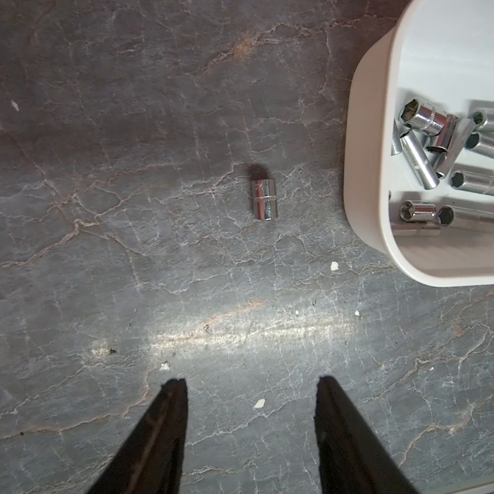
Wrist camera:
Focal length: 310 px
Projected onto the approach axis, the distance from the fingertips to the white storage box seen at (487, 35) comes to 7.3 inches.
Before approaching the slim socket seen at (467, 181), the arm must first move 6.8 inches to the right and 0.1 inches up.
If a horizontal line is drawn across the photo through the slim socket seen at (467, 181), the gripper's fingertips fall below it.
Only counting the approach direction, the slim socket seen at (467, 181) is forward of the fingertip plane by 6.6 inches.
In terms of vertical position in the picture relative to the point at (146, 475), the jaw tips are further up.
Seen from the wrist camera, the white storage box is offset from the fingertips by 6.6 inches to the right.
